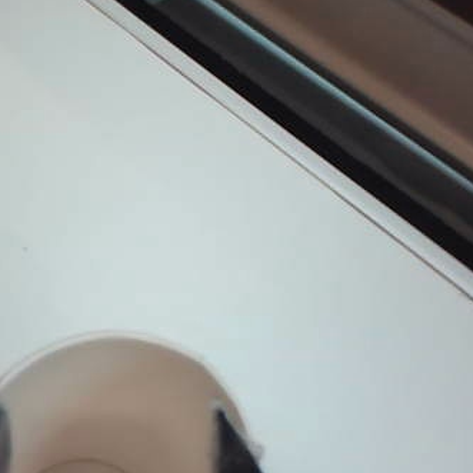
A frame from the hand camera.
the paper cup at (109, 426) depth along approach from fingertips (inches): 3
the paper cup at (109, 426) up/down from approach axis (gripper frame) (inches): down by 4
